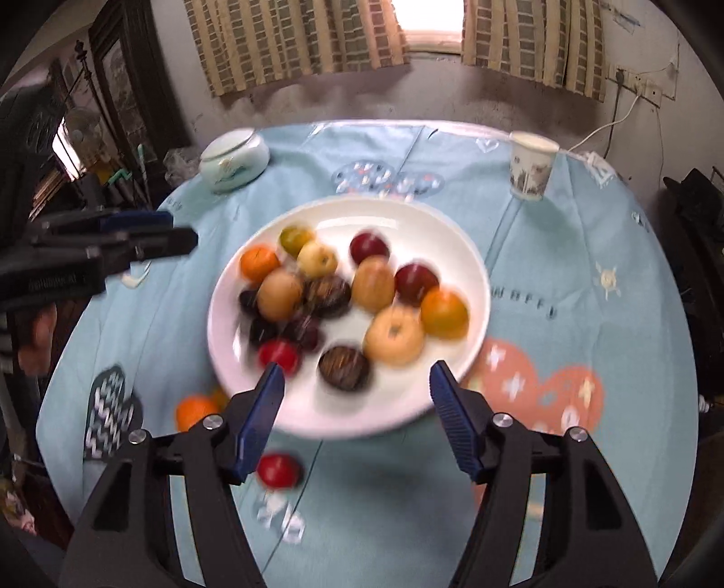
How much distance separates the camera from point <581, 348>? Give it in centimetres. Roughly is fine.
About 19 cm.
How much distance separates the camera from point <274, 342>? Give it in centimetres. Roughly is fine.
About 21 cm.
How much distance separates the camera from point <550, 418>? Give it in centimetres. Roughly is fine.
About 16 cm.
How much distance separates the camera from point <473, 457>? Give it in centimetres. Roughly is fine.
About 6 cm.
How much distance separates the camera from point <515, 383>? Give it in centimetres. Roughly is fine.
About 19 cm.
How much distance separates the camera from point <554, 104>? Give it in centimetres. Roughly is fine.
About 59 cm.
